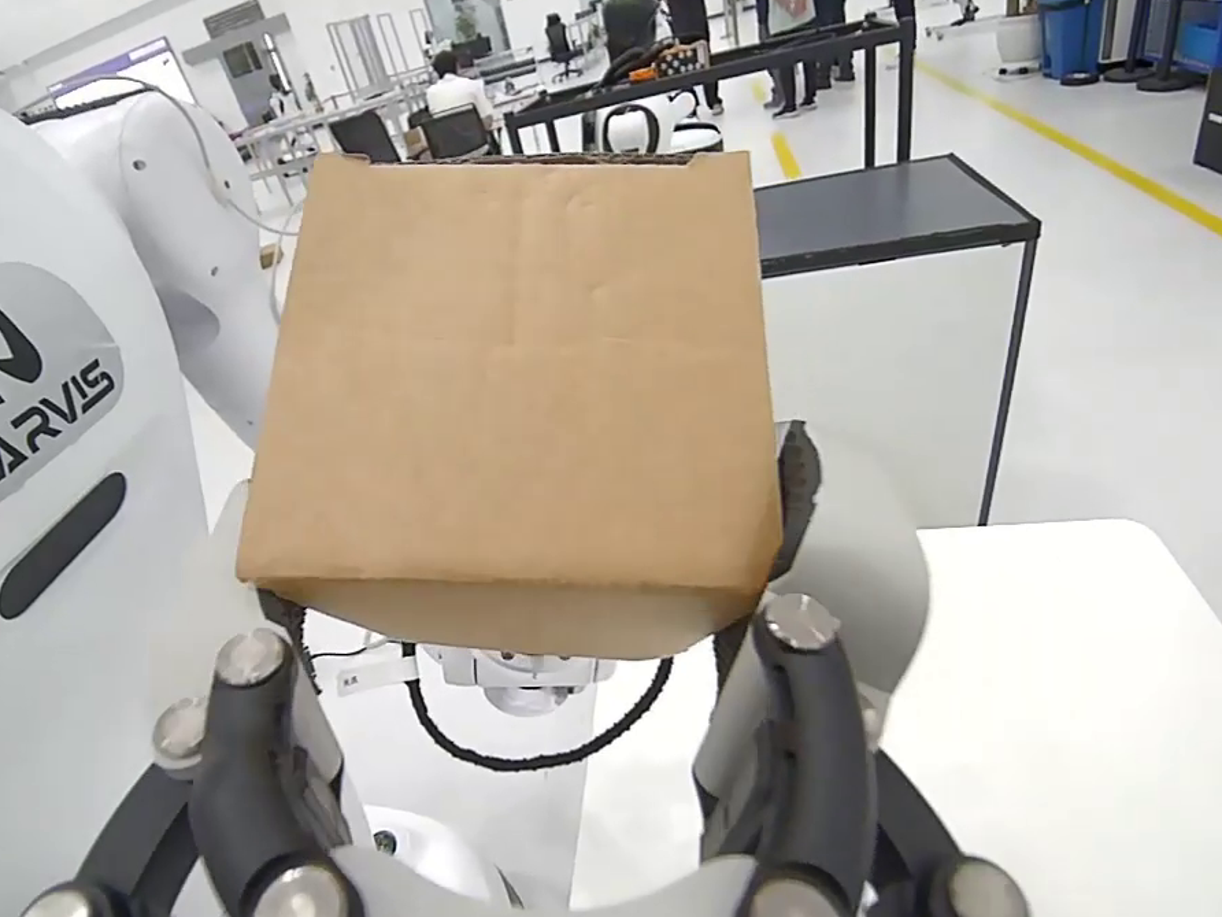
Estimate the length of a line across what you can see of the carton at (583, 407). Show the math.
Actual size ≈ 7.8 cm
Edges: (266, 411), (771, 406)
Size in the image = √((771 − 266)² + (411 − 406)²) = 505 px
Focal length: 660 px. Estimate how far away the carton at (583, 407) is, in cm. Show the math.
Distance = focal length × actual size / size in the image = 660 × 7.8 / 505 = 10.2 cm
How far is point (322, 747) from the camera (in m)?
0.087
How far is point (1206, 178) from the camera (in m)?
2.913
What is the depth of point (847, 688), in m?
0.078
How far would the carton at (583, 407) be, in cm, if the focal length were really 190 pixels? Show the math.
Distance = focal length × actual size / size in the image = 190 × 7.8 / 505 = 2.9 cm
